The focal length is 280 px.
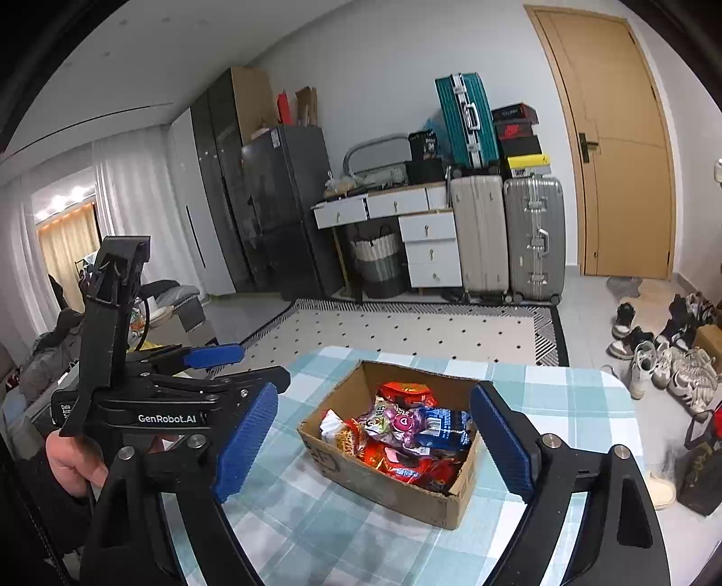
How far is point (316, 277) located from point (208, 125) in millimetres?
1913

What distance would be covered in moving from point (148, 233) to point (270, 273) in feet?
5.66

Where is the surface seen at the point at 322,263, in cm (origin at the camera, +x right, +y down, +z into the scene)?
(-38.8, -38.0, 206.2)

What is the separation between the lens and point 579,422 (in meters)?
0.30

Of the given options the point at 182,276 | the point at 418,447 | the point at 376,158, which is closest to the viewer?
the point at 418,447

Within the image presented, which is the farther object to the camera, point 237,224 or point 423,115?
point 237,224

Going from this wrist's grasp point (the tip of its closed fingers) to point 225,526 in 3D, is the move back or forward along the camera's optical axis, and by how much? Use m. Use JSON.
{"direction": "back", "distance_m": 0.085}

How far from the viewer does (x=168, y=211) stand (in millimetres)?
2449

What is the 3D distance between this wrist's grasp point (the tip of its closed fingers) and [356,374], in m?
0.27

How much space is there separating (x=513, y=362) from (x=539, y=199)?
0.85 m

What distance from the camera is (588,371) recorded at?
370 mm

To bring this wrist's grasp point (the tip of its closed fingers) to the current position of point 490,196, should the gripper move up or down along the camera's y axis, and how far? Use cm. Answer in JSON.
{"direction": "up", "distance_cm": 66.5}

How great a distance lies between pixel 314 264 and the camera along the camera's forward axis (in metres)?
2.02

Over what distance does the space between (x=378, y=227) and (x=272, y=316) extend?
108.8 centimetres

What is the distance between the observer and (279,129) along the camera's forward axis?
5.144 feet

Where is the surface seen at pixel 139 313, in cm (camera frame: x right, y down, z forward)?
(-117.7, 0.2, 102.3)

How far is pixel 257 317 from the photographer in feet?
7.18

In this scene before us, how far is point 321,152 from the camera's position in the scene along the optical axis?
195.0 centimetres

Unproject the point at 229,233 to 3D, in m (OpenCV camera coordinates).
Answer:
(-1.420, -0.778, 2.373)

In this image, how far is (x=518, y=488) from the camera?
6.6 centimetres

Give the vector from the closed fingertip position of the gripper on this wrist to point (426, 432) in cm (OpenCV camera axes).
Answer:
(5.3, 8.7, 13.5)

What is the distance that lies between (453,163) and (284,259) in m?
1.48

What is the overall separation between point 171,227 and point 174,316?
2289 millimetres

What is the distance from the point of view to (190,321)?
1.51 metres

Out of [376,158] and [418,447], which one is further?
[376,158]

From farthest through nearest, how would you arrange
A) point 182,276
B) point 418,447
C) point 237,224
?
1. point 182,276
2. point 237,224
3. point 418,447

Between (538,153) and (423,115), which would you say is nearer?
(538,153)
